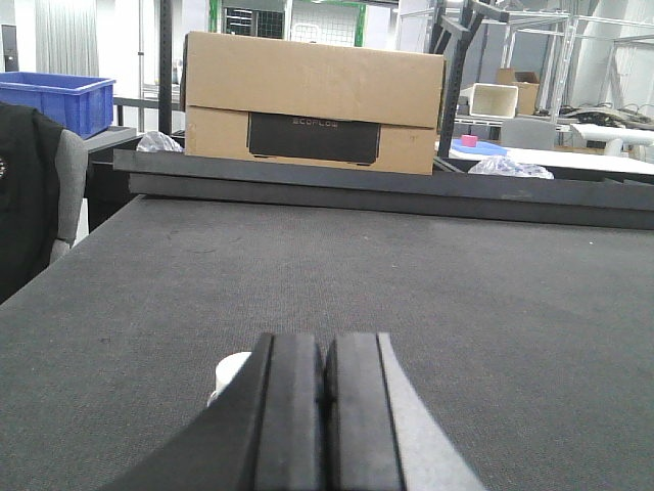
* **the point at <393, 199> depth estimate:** 37.0 in.
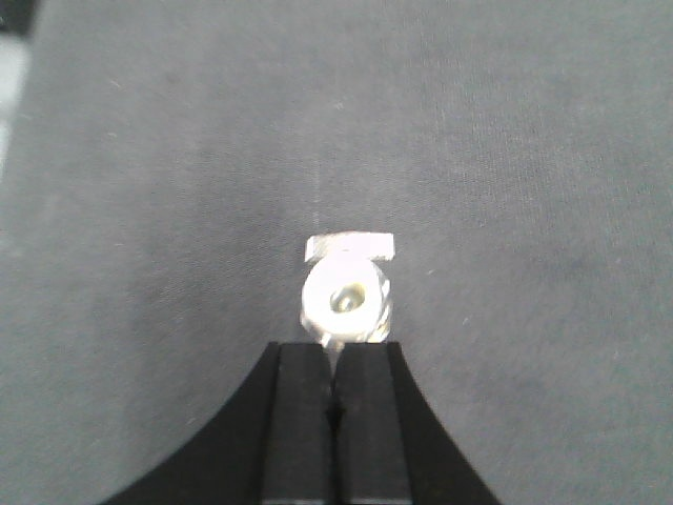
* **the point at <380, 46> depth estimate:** 15.3 in.
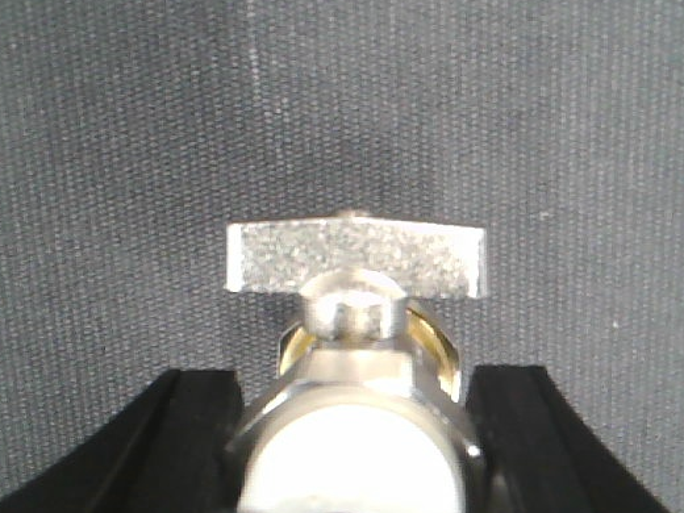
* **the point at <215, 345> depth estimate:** 7.4 in.
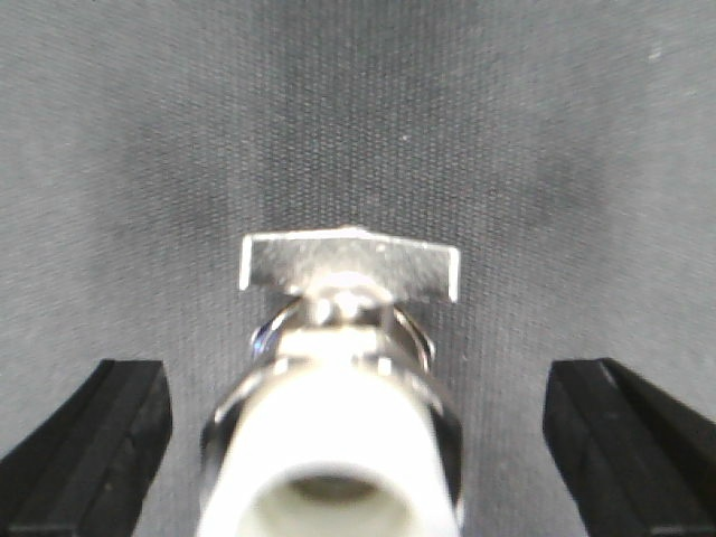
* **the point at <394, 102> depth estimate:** 6.8 in.
